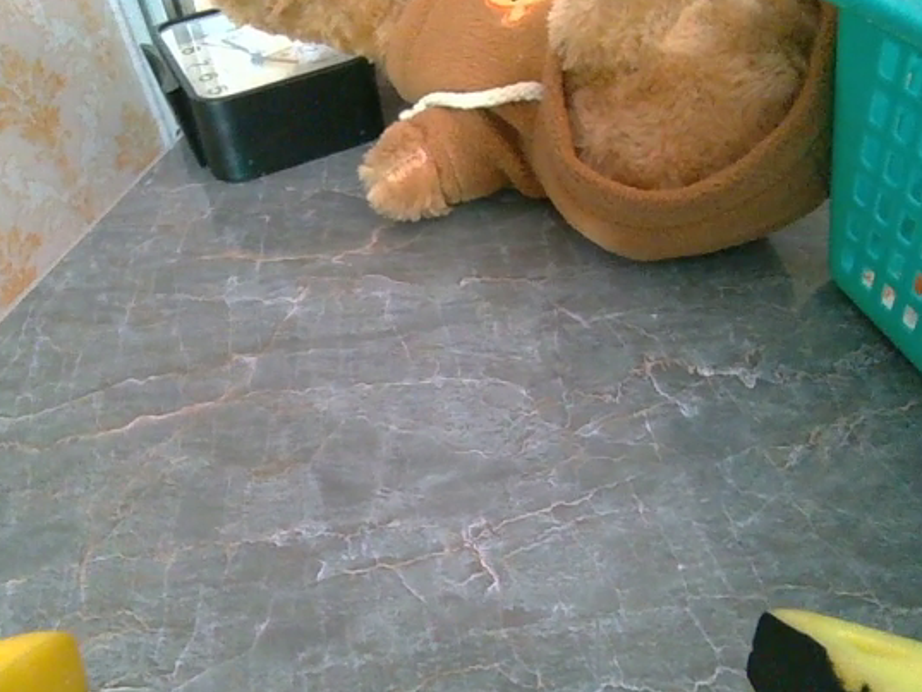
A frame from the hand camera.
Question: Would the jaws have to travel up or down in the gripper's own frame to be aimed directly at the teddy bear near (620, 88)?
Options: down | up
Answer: up

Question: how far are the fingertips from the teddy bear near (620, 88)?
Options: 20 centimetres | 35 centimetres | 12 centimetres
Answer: 20 centimetres

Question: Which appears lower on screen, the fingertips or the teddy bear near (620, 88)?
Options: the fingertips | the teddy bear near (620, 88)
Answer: the fingertips

